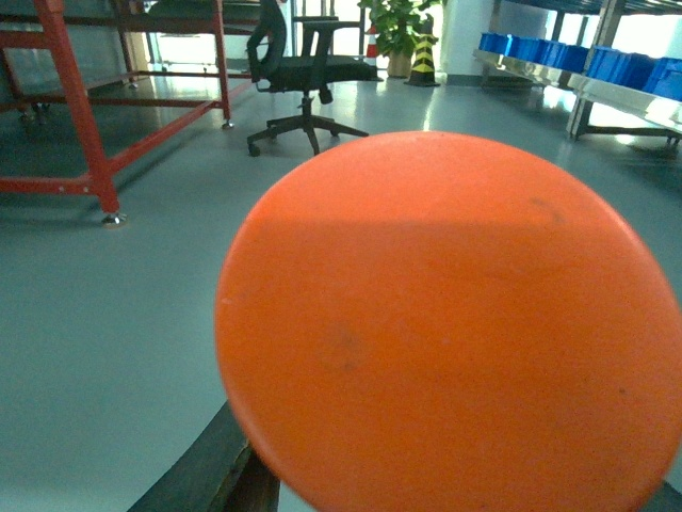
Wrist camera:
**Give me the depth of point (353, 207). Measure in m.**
0.078 metres.

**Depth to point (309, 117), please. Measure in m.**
2.172 metres.

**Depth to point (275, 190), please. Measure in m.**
0.081 metres.

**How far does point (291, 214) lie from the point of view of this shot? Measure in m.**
0.078 metres.

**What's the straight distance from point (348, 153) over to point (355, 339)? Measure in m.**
0.036 metres.

